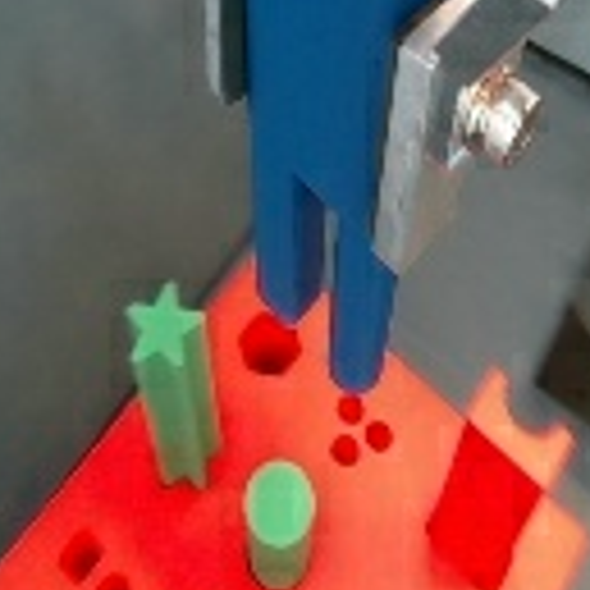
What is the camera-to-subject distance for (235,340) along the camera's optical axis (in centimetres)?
43.6

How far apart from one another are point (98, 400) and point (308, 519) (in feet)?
0.59

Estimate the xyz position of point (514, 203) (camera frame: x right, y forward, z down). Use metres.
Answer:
(0.167, 0.549, -0.052)

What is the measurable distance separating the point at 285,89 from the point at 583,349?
34.6cm

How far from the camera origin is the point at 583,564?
42.9 centimetres

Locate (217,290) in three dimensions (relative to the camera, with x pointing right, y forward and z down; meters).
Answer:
(-0.055, 0.509, -0.003)

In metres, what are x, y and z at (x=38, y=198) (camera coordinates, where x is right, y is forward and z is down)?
(-0.155, 0.429, -0.044)

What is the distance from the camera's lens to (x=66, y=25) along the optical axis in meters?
0.44

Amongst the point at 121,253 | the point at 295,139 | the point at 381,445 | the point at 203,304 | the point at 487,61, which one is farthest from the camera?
the point at 203,304

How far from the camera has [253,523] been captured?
0.33 meters

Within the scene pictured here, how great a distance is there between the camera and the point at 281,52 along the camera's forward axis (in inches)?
5.46

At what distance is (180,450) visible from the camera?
0.37m

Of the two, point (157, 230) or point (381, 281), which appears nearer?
point (381, 281)

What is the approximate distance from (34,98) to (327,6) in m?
0.35

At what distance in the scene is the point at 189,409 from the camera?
341mm

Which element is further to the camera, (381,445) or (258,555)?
(381,445)

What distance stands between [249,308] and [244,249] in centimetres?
8.9

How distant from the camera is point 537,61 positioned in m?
0.62

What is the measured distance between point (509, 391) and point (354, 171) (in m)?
0.37

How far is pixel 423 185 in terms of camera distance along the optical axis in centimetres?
12.2

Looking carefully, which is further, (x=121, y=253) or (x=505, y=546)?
(x=121, y=253)

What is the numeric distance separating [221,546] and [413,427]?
0.12 metres

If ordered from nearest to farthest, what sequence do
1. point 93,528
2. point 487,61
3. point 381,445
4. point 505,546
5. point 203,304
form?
point 487,61
point 505,546
point 93,528
point 381,445
point 203,304
